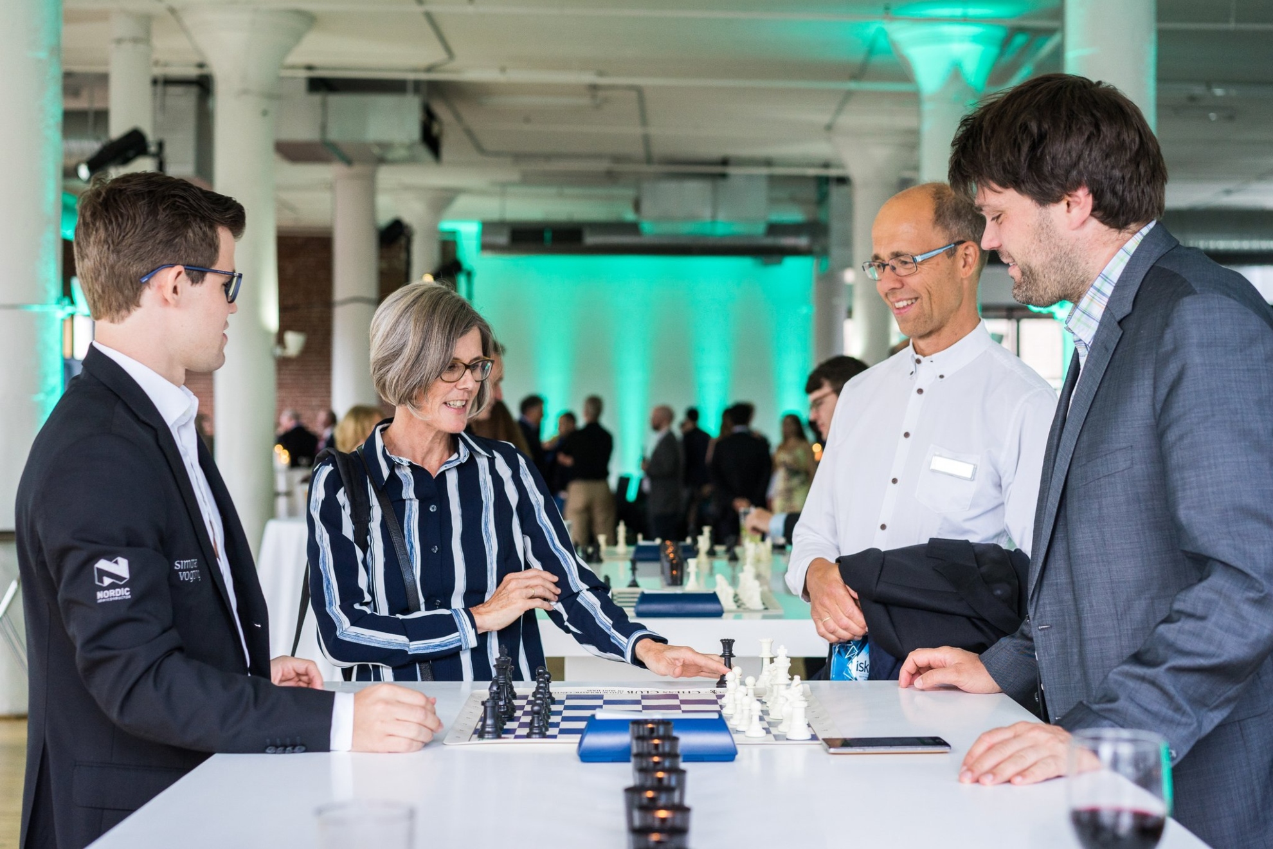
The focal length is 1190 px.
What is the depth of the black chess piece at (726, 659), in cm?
211.5
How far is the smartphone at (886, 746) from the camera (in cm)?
153.1
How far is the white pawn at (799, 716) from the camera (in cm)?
164.2
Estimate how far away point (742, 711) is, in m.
1.718
